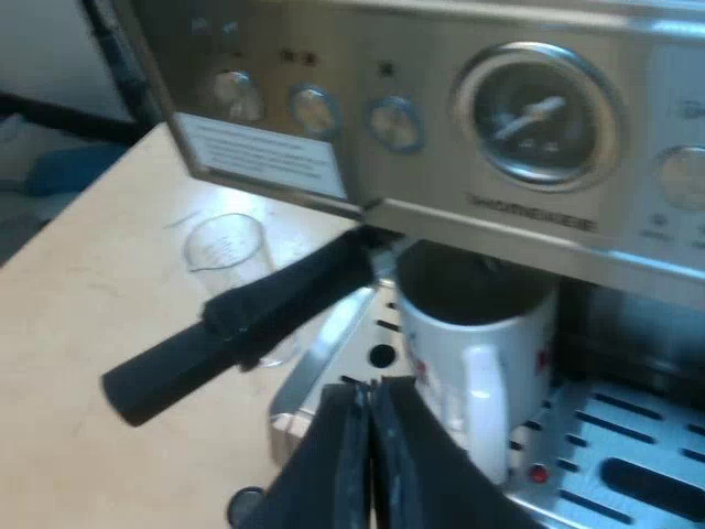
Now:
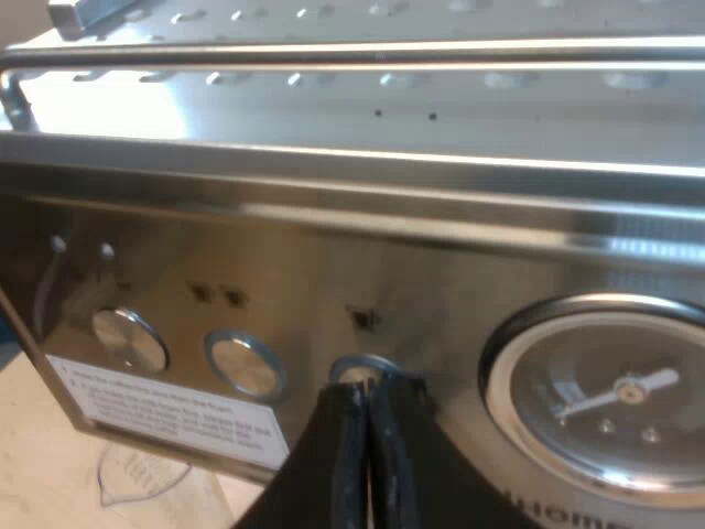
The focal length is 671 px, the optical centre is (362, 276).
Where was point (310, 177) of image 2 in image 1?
out of view
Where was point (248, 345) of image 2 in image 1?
[317, 93]
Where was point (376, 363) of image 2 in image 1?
[394, 102]
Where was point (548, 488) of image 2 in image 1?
[494, 187]
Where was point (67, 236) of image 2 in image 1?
[204, 17]
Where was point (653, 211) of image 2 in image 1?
out of view
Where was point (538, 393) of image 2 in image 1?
[488, 119]
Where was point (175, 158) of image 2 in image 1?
out of view
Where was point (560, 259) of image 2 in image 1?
[495, 21]
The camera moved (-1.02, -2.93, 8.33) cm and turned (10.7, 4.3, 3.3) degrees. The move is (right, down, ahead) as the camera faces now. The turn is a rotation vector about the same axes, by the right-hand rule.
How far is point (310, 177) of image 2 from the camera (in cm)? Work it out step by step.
In image 1: out of view, so can't triangulate
Depth ≈ 10.2 cm
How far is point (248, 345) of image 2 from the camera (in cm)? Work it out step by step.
In image 1: (317, 93)
Lens distortion: small
With the camera's turn undone = (317, 93) rotated by (-10.7, -4.3, -3.3) degrees = (262, 226)
Shift in y = 226 − 345 = -119 px
Pixels from centre = 226 − 276 = -50 px
Depth = (focal length × move down − pixels from centre × move ahead) / shift = (671 × (-2.93) − (-50) × 8.33) / (-119) = (-1966.03 − (-416.5)) / (-119) = -1549.53 / (-119) = 13.0 cm
